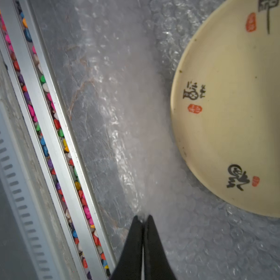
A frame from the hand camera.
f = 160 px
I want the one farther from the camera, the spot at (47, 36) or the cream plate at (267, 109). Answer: the spot at (47, 36)
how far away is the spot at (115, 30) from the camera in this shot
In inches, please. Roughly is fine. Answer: about 6 inches
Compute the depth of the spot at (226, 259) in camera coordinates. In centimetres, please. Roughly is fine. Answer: about 15 centimetres
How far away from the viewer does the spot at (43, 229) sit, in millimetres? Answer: about 203 millimetres
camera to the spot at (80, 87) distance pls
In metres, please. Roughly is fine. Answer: about 0.16 metres
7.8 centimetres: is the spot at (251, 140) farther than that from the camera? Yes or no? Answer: yes
